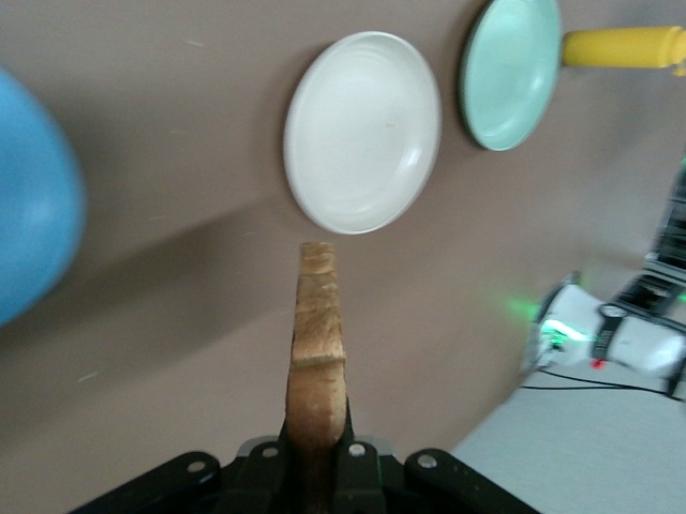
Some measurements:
Can you tell if the spot at pixel [452, 166] is more than 0.4 m away from the camera?
Answer: Yes.
What's the camera-distance offset of the spot at pixel [586, 132] beyond the spot at pixel [292, 120]? (in metres) Just the number.
Answer: 0.42
Distance of the spot at pixel [104, 112] from the lens? (in metres) Just the number.
Answer: 0.30
